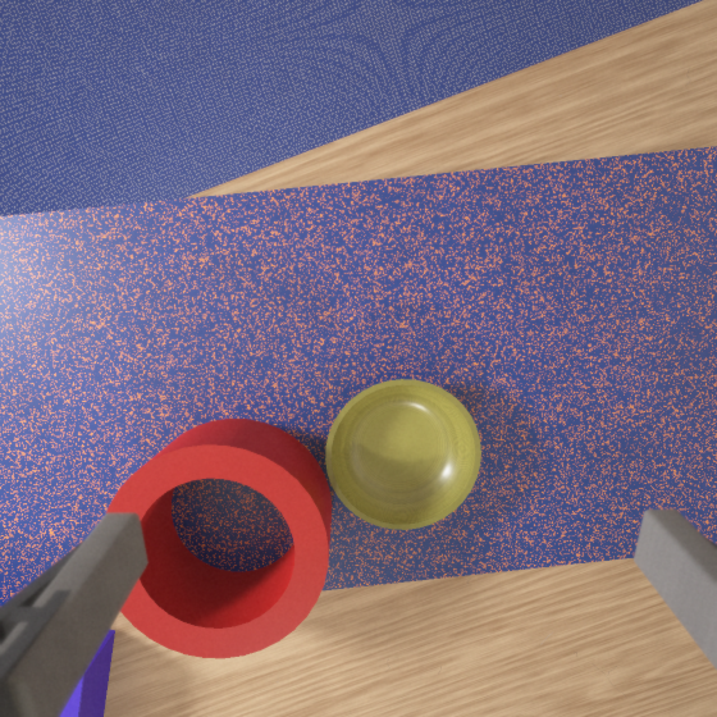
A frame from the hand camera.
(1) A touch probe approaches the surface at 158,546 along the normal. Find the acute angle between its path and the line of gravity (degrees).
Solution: About 90 deg
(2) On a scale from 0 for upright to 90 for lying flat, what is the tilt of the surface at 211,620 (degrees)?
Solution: About 0 deg
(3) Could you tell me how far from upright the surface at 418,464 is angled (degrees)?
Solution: About 90 deg
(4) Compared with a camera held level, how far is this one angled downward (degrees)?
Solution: About 82 deg
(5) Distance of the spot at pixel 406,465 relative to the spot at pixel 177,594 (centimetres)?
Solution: About 14 centimetres
